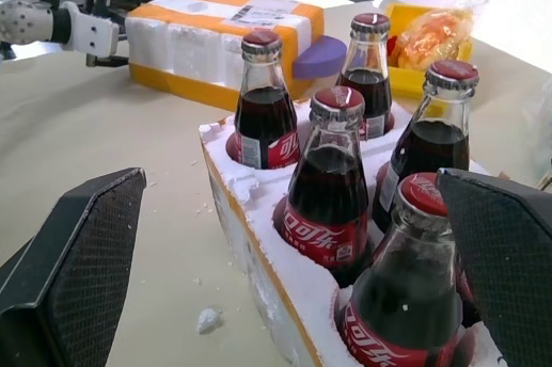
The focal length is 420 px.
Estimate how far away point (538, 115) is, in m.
0.462
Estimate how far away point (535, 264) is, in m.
0.069
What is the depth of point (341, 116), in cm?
21.3
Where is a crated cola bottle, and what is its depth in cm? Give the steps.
Location: (263, 143)
Edge pixels: (252, 31), (265, 169)
Apparent size = √((265 - 252)² + (169 - 31)²) = 139 px
True size ≈ 10.0 cm
Distance = focal length × true size / apparent size = 420 × 10.0 / 139 = 30.2 cm
